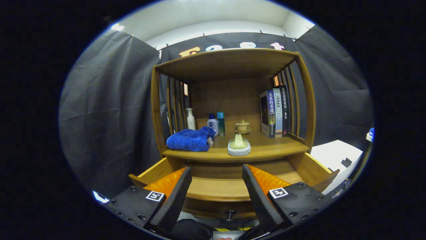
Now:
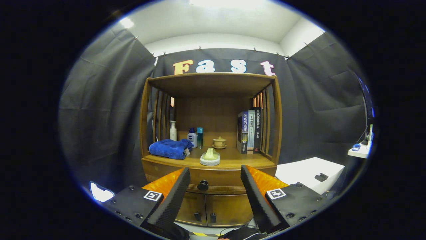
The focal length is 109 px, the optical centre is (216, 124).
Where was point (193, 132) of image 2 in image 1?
[213, 118]
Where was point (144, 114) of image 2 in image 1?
[156, 105]
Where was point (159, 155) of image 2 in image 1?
[179, 149]
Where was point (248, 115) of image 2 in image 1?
[273, 94]
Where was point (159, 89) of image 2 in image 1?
[169, 75]
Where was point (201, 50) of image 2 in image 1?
[206, 36]
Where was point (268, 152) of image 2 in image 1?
[299, 134]
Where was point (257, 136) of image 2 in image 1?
[285, 117]
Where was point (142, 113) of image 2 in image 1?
[153, 104]
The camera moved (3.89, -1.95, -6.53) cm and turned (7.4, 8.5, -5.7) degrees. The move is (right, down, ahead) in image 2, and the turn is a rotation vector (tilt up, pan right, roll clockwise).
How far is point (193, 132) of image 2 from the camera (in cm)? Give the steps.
Same point in image 1: (213, 118)
Lens distortion: small
Without the rotation = (213, 118) rotated by (-7.4, -8.5, 5.7) degrees = (197, 131)
Disparity in x = 197 - 193 = 4 px, too small to triangulate
Depth ~ 69.4 cm
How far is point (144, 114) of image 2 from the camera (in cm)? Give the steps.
Same point in image 1: (156, 105)
Lens distortion: too large to triangulate
Depth ~ 40.8 cm
